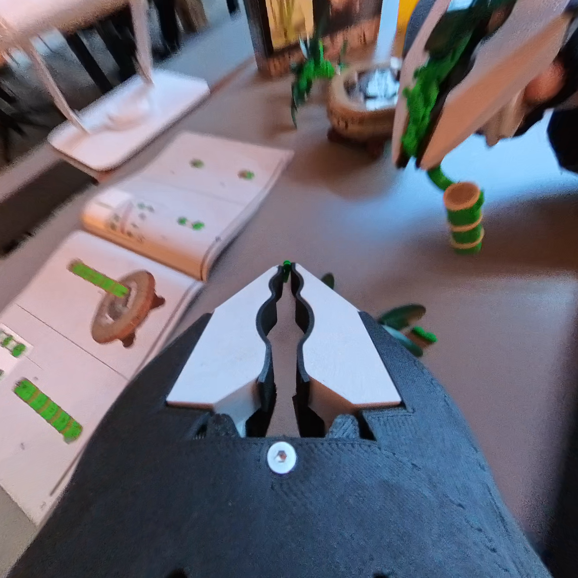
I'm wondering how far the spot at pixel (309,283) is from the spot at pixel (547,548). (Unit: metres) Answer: 0.181
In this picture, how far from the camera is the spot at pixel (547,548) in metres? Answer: 0.123
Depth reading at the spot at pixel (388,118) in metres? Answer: 0.228
